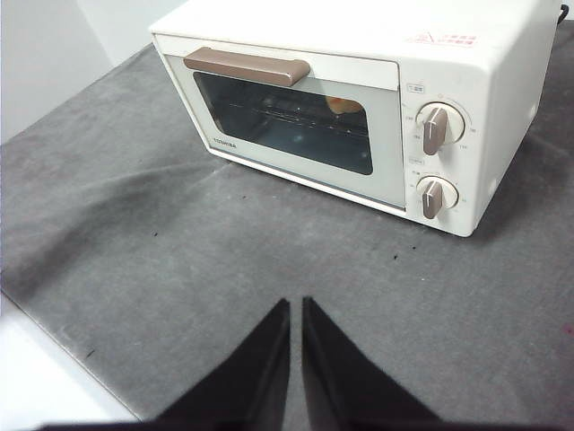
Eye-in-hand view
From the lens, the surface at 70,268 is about 51.3 centimeters away.
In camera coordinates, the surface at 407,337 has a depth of 36.2 centimeters.
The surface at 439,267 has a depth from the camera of 40.0 centimeters.
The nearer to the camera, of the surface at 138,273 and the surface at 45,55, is the surface at 138,273.
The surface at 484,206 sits 38.4 centimeters from the camera.
